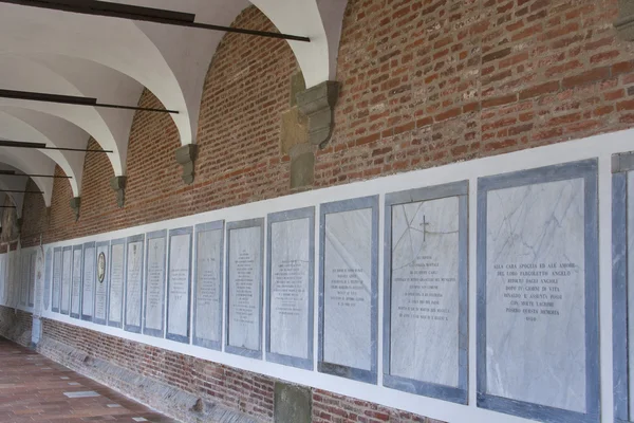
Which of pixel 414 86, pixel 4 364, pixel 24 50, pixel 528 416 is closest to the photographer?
pixel 528 416

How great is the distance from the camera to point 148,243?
10312mm

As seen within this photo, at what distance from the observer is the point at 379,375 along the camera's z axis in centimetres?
525

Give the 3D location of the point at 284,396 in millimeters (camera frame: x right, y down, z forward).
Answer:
(-273, 1562, 6504)

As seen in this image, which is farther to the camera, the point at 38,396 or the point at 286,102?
the point at 38,396

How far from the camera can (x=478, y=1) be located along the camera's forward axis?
468cm

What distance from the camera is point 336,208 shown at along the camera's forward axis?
5.88 metres

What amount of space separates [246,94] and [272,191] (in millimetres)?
1246

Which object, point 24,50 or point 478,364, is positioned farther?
point 24,50

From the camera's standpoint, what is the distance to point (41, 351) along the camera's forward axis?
54.2ft

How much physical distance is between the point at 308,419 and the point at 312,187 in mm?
1864

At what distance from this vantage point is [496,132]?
176 inches

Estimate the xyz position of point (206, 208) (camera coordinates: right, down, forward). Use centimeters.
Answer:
(-122, -3, 850)

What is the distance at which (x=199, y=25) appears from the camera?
646 cm

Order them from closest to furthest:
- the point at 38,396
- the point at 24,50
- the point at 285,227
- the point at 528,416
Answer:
the point at 528,416 → the point at 285,227 → the point at 24,50 → the point at 38,396

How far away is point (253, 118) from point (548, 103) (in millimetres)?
3877

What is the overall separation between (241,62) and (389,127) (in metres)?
2.93

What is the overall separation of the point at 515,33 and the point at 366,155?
160 centimetres

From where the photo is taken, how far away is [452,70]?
15.9 feet

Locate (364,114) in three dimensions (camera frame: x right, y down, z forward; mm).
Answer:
(351, -721, 5723)

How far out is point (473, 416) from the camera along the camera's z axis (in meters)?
4.41

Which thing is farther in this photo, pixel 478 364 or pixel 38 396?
pixel 38 396

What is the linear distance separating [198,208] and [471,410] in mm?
5004
